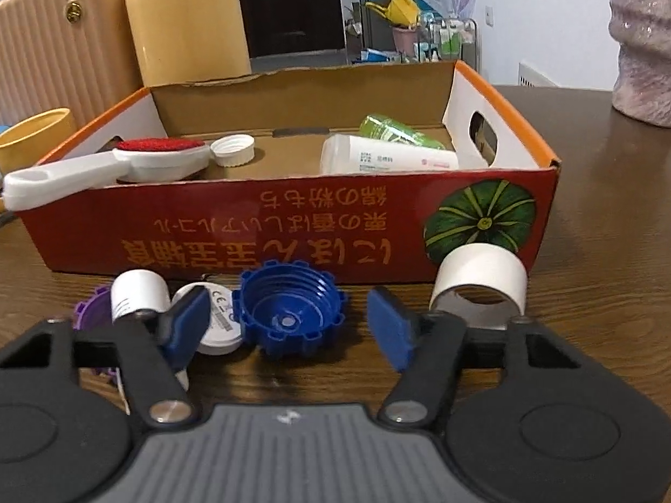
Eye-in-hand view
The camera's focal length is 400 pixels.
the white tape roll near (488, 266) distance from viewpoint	15.2 cm.
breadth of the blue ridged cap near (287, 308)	5.1 cm.
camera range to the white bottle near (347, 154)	18.6 cm.
